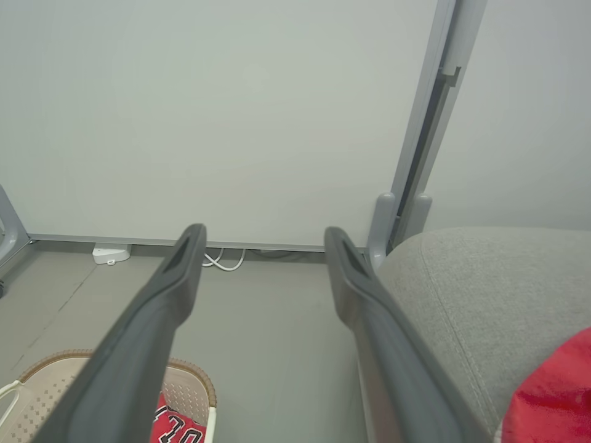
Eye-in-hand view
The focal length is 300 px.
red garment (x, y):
column 590, row 381
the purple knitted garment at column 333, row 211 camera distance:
not found
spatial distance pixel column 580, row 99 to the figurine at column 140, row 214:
figurine not found
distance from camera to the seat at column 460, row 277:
33.4 cm
